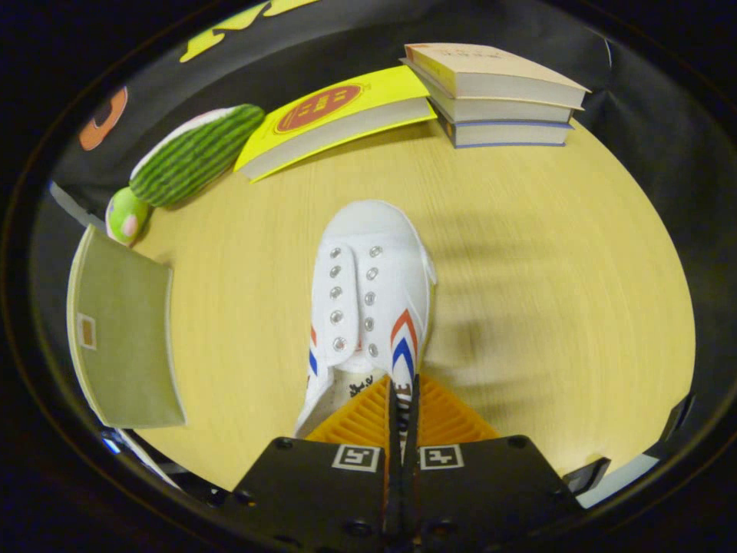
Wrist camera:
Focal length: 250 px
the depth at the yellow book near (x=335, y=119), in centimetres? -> About 24.0 centimetres.
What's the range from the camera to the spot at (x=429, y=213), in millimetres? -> Maybe 234 millimetres.
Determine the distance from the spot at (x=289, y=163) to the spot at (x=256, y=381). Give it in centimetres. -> Best guess: 30.6 centimetres.
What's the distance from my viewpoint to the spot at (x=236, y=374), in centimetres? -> I'd estimate 21.8 centimetres.
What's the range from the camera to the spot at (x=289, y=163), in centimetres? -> 30.3 centimetres, roughly.
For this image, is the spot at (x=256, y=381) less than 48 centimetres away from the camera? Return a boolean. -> True
